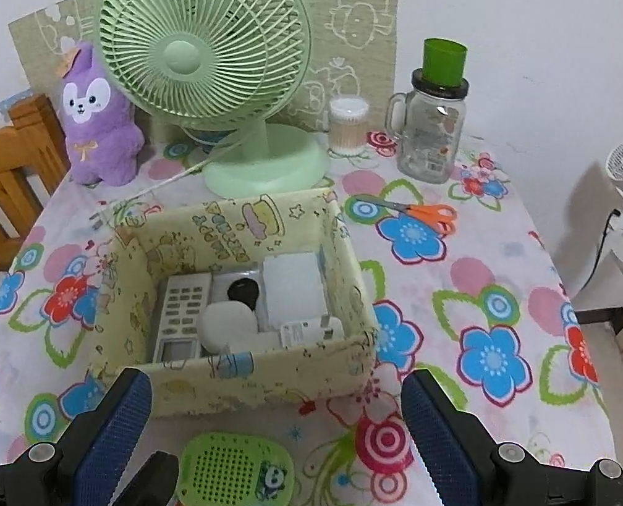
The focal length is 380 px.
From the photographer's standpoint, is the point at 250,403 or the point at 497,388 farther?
the point at 497,388

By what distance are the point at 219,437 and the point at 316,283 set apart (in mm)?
156

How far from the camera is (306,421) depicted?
288 millimetres

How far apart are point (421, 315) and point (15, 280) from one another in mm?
499

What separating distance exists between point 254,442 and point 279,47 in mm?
328

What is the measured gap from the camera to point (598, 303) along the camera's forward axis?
105.8cm

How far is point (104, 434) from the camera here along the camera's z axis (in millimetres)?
75

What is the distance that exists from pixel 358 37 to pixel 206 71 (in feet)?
0.924

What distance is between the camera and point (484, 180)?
501mm

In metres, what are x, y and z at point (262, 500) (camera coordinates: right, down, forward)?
(-0.033, 0.182, 0.237)

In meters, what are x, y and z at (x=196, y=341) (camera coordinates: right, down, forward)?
(-0.098, 0.075, 0.308)

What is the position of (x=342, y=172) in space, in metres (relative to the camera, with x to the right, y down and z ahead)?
(0.043, -0.110, 0.508)

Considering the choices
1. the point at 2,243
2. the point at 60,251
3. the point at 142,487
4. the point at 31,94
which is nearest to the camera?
the point at 142,487

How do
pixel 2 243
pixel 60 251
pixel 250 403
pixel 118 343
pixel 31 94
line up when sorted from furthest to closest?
pixel 2 243, pixel 31 94, pixel 60 251, pixel 250 403, pixel 118 343

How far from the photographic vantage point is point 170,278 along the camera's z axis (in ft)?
1.164

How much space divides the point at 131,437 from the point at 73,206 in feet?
1.686

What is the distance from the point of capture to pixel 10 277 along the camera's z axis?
39.4 centimetres

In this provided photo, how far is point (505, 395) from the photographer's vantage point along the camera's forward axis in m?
0.295

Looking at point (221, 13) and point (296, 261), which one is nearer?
point (221, 13)

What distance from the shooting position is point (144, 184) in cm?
51.0

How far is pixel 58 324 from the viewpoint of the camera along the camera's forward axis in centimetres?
34.9

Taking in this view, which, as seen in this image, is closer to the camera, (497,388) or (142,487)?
(142,487)

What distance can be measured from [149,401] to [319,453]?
0.205 meters
